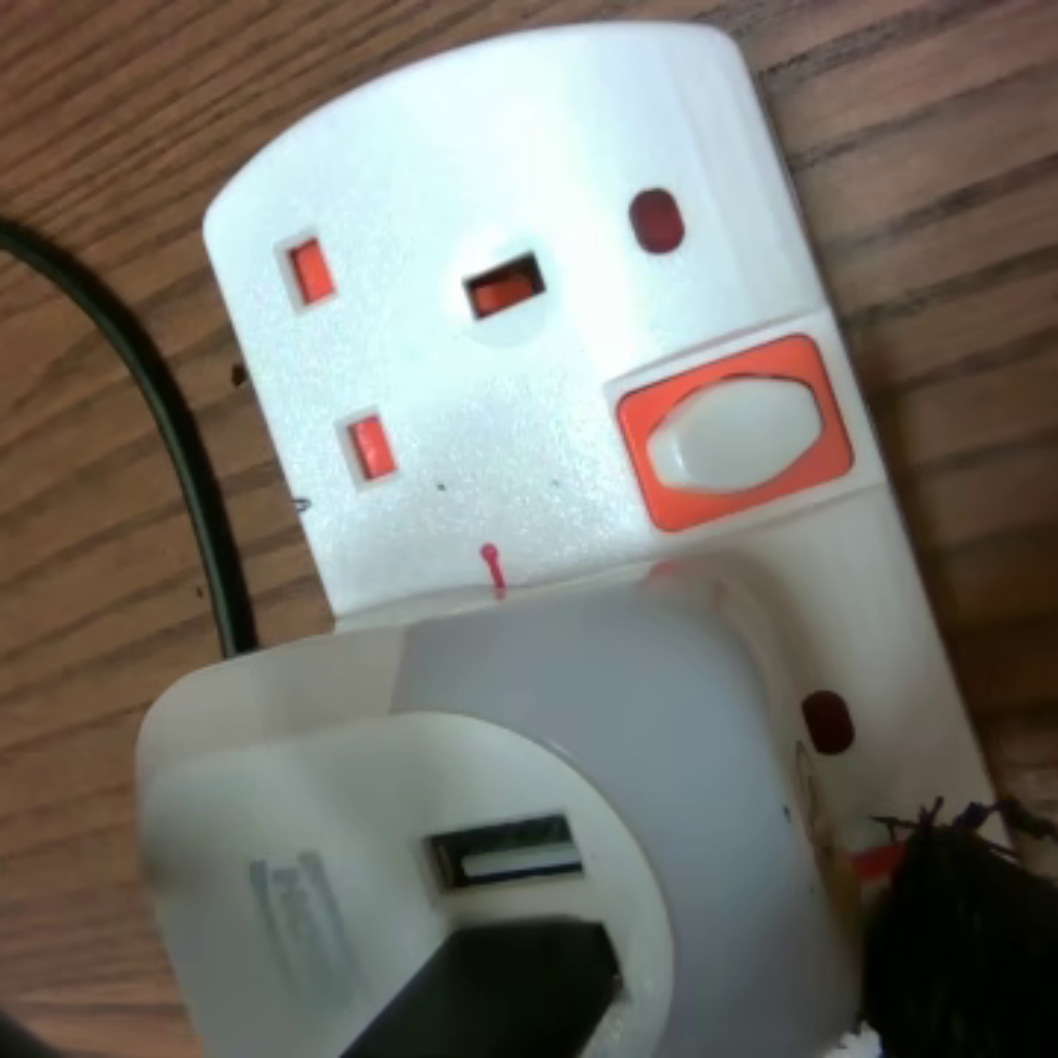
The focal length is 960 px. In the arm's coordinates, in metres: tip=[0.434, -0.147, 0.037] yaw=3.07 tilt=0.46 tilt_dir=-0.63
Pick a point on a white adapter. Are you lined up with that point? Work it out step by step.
White adapter: at (533, 312)
Where the gripper would land: (427, 875)
Error right in the picture ≈ 0.003 m
Error up in the picture ≈ 0.055 m
Picture right, in the arm's axes = (cos(yaw), sin(yaw)) = (cos(3.07), sin(3.07)) = (-0.997, 0.072)
Picture up, in the arm's axes = (-sin(yaw), cos(yaw)) = (-0.072, -0.997)
Move = error right × picture right + error up × picture up = 0.003 × (-0.997, 0.072) + 0.055 × (-0.072, -0.997) = (-0.007, -0.055) m
New position = tip + move = (0.434, -0.147) + (-0.007, -0.055) = (0.427, -0.202) m
Length of the move = √((-0.007)² + (-0.055)²) = 0.055 m
Lined up (within 0.02 m)? 0.055 ≥ 0.02, so no
